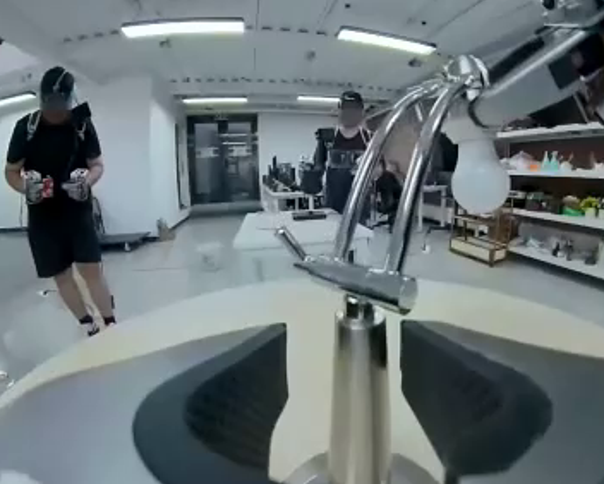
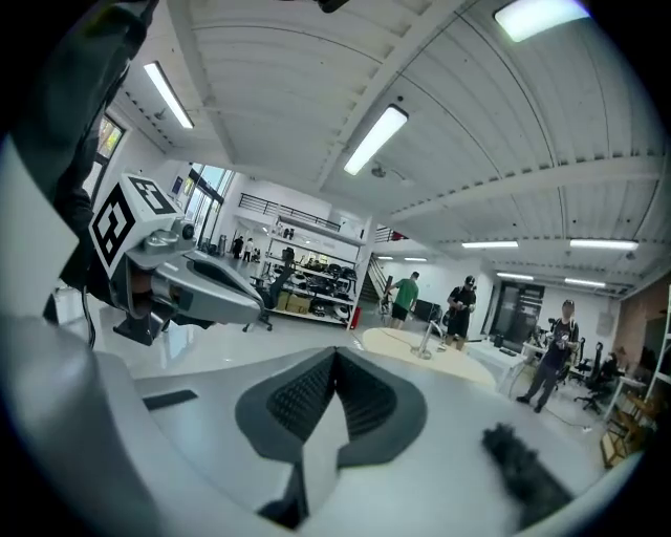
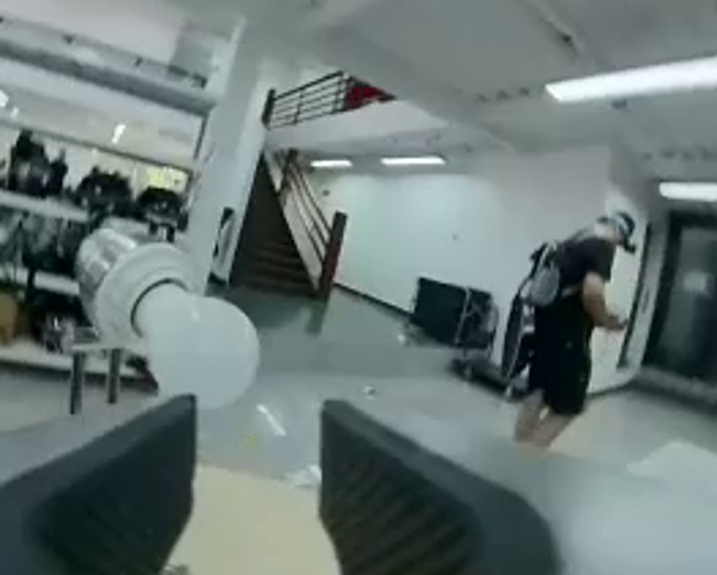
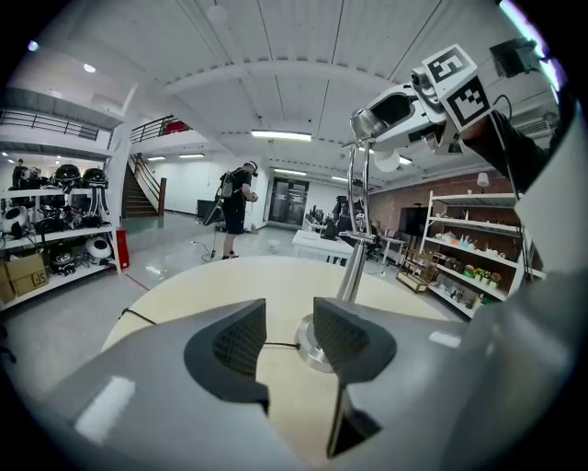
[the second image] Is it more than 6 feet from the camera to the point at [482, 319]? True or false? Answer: True
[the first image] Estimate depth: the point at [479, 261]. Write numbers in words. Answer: Eight feet
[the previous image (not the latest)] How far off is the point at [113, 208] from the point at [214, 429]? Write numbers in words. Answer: Five feet
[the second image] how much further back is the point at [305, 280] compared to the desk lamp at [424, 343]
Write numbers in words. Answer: Seven feet
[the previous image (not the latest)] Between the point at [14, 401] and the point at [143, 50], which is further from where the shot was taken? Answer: The point at [143, 50]
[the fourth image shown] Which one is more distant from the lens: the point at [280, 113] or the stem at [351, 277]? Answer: The point at [280, 113]
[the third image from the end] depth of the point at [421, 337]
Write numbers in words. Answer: Five feet
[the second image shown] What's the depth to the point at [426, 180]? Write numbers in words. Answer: Seven feet
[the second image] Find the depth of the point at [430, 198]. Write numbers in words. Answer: Nine feet
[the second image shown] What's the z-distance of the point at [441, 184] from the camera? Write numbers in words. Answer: Seven feet
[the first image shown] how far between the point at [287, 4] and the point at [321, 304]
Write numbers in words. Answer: Ten feet
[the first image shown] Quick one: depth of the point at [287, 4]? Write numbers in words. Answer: Seven feet
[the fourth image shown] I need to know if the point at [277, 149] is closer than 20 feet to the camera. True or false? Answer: True
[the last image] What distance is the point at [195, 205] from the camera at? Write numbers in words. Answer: Fourteen feet
